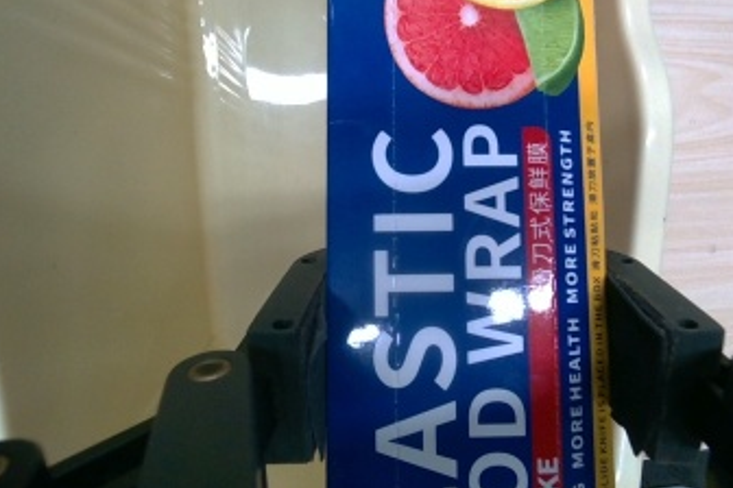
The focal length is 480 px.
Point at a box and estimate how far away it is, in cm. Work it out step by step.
Position in the image: (459, 253)
Edge pixels: (328, 252), (605, 252)
Apparent span = 605 − 328 = 277 px
True span ≈ 5.0 cm
Distance = focal length × true span ÷ apparent span = 480 × 5.0 ÷ 277 = 8.7 cm
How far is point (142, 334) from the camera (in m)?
0.177
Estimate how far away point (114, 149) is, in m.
0.159
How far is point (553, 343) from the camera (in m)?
0.084
